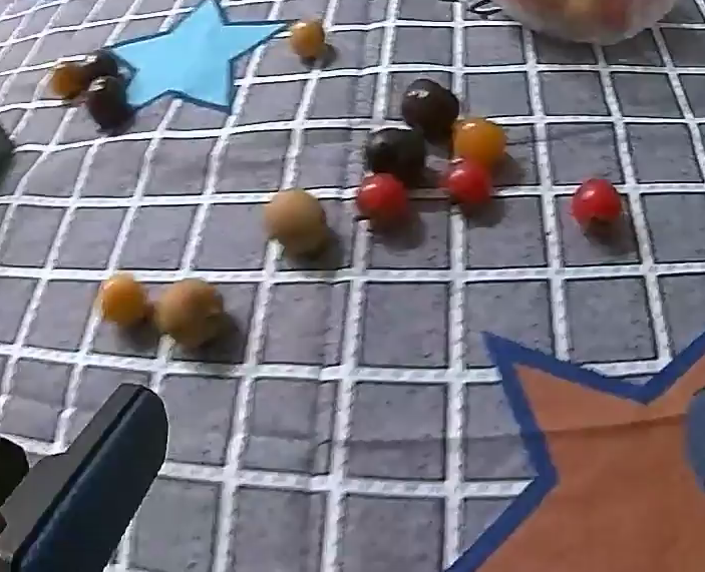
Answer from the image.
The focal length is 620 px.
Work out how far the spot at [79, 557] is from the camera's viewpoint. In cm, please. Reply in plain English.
Roughly 8.1 centimetres.
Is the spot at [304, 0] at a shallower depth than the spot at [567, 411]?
nope
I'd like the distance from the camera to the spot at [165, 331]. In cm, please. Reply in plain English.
The spot at [165, 331] sits about 25.4 centimetres away.
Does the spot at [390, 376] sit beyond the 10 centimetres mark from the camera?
yep
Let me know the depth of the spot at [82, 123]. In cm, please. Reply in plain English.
Maybe 35.7 centimetres.
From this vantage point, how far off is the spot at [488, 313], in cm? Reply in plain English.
I'd estimate 25.0 centimetres.
